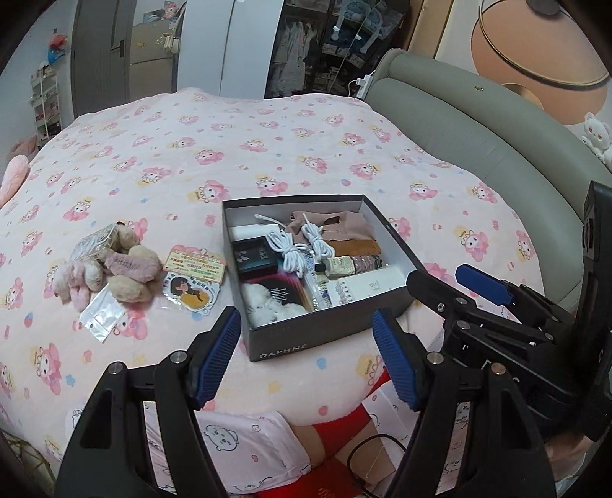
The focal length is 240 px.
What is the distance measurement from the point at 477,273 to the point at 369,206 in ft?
1.102

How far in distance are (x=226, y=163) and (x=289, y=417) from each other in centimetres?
60.7

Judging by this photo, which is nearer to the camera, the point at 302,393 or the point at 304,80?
the point at 302,393

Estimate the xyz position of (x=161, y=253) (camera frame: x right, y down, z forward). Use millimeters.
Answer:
(-263, 7, 375)

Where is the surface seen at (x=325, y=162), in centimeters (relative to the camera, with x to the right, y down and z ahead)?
(6.7, -28.0, 71.8)

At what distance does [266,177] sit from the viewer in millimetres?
607

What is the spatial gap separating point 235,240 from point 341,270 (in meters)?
0.184

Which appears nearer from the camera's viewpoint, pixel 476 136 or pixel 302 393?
pixel 302 393

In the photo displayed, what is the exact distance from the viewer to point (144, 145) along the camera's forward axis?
60.8cm

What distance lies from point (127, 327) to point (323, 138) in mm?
825

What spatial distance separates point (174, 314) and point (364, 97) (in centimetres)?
153.4

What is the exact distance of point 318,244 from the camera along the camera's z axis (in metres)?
0.411

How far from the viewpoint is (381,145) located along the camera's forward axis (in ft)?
2.539

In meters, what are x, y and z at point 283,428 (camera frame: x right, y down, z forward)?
(-0.028, 0.238, 0.245)

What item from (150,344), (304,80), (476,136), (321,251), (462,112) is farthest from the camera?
(304,80)

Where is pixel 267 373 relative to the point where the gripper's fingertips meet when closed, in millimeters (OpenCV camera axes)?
(-55, 147, 177)

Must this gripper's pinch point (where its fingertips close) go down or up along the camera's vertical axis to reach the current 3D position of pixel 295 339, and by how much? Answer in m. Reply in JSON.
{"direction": "down", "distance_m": 0.085}

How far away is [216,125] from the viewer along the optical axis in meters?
0.741

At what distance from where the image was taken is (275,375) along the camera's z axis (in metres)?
0.309

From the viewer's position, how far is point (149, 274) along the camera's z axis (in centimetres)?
29.3

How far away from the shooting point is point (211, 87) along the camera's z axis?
4.980 feet

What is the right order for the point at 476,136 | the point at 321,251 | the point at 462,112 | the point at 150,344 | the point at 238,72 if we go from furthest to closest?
the point at 238,72 → the point at 462,112 → the point at 476,136 → the point at 321,251 → the point at 150,344

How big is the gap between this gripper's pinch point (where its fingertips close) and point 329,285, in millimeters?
258

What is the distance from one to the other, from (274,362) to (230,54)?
2.084m

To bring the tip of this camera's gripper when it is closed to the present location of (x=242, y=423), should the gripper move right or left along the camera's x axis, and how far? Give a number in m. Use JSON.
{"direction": "left", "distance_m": 0.081}

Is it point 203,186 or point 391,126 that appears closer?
point 203,186

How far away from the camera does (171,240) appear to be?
399 millimetres
